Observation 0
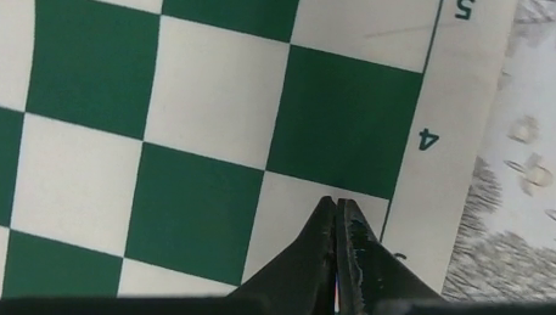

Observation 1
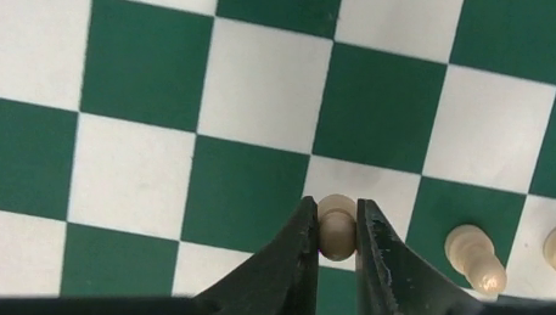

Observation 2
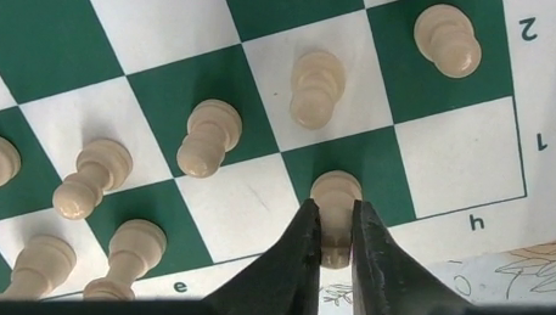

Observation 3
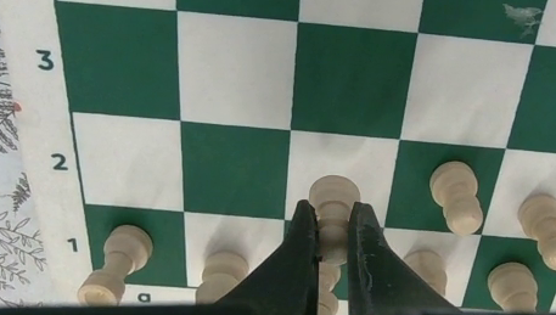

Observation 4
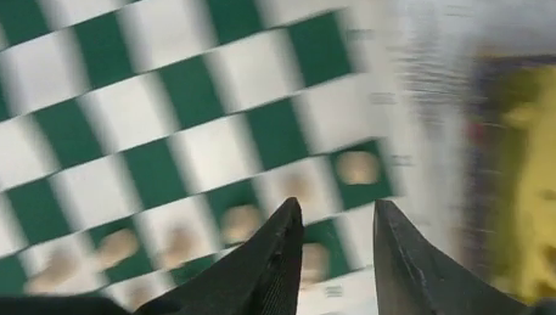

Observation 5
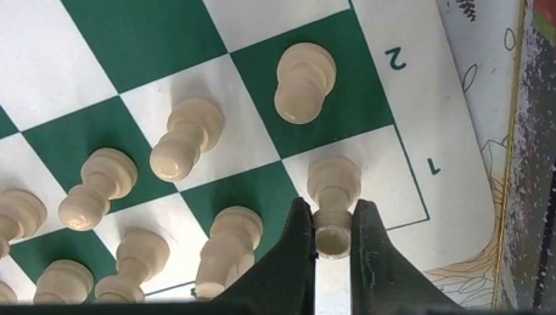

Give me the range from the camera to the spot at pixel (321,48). Its depth is about 14.4 cm.
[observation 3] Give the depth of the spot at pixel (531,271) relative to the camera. Close to 19.3 cm.
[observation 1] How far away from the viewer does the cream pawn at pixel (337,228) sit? The cream pawn at pixel (337,228) sits about 13.6 cm away.
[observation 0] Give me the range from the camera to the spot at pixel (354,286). 8.4 cm, roughly.
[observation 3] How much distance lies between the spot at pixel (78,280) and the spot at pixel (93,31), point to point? 10.5 cm
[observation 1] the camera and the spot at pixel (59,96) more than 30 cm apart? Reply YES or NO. NO
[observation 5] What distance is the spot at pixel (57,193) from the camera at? 18.6 cm, roughly.
